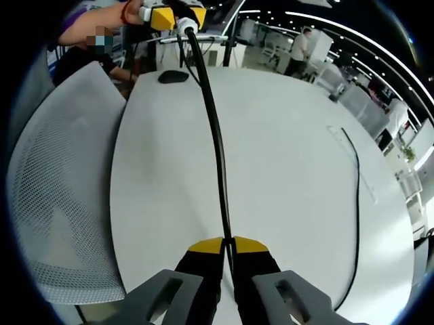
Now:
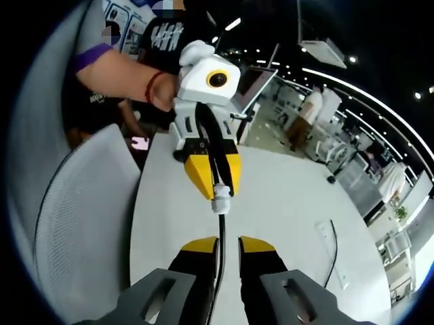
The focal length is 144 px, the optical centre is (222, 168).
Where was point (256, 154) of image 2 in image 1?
[247, 71]
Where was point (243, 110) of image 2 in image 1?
[222, 32]
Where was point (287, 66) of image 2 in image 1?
[269, 12]
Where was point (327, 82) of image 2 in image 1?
[314, 24]
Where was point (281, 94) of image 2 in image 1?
[268, 39]
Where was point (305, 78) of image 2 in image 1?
[291, 22]
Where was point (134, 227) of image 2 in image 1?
[119, 141]
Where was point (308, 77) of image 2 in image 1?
[294, 20]
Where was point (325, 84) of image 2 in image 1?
[312, 26]
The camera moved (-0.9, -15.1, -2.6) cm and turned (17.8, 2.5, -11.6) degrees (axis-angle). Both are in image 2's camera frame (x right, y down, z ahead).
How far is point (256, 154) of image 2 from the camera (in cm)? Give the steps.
In image 1: (247, 71)
Lens distortion: too large to triangulate
Estimated depth ≈ 66.2 cm
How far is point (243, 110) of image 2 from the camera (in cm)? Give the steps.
In image 1: (222, 32)
Lens distortion: too large to triangulate
Estimated depth ≈ 55.7 cm
